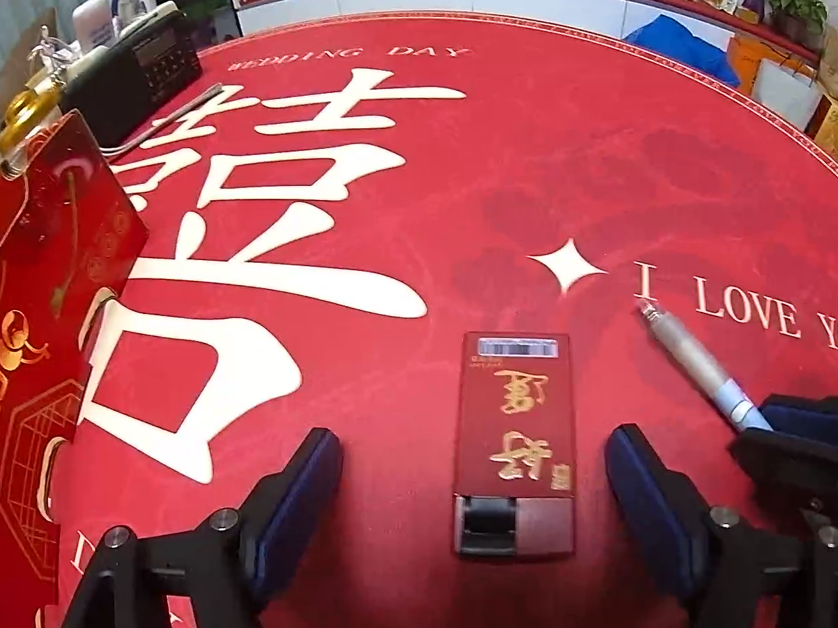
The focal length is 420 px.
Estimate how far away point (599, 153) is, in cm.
20.0
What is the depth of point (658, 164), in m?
0.197
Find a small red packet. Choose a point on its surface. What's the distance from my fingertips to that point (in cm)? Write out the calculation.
Where the fingertips would meet: pixel (471, 434), depth ≈ 13.1 cm
Small red packet: pixel (514, 488), depth ≈ 10.6 cm
Forward = object depth - fingertip depth = 10.6 - 13.1 = -2.5 cm
Right of the fingertips ≈ 1.2 cm
Down from the fingertips ≈ 0.9 cm
Distance = √(forward² + right² + down²) = √((-2.5)² + 1.2² + 0.9²) = 2.9 cm
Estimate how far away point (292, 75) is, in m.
0.274
